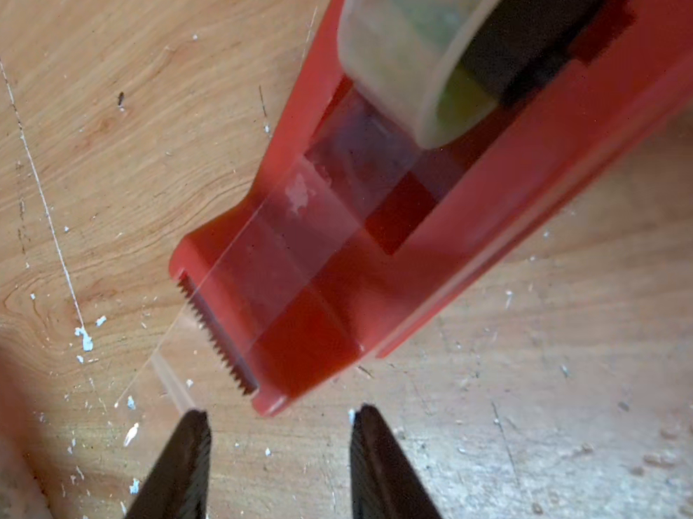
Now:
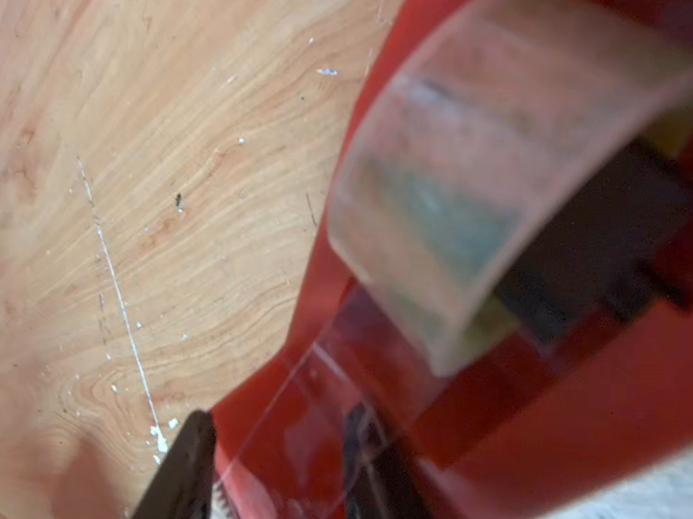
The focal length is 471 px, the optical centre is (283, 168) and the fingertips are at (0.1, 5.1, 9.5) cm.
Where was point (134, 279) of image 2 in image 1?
[63, 183]
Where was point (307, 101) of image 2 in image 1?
out of view
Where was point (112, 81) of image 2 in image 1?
out of view
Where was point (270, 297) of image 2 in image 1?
[215, 187]
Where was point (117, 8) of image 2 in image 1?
out of view
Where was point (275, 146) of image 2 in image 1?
[230, 42]
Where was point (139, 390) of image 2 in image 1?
[62, 294]
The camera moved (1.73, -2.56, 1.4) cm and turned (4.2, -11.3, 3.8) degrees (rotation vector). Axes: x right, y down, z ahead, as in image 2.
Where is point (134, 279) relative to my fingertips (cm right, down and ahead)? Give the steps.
Match in image 1: (63, 183)
Lens distortion: small, but non-square pixels can throw off triangulation
Depth ≈ 27.6 cm
Right of the camera ≈ -8.7 cm
Down from the camera ≈ 6.1 cm
Offset = (right, down, depth) − fingertips = (-8.7, 6.1, 27.6) − (0.1, 5.1, 9.5) = (-8.8, 1.0, 18.1) cm
Between the fingers? no
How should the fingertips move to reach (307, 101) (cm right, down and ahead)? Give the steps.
Match in image 1: out of view, so can't triangulate
Depth ≈ 16.7 cm
Right of the camera ≈ 0.9 cm
Down from the camera ≈ -2.2 cm
Offset = (right, down, depth) − fingertips = (0.9, -2.2, 16.7) − (0.1, 5.1, 9.5) = (0.8, -7.3, 7.2) cm
Between the fingers? no
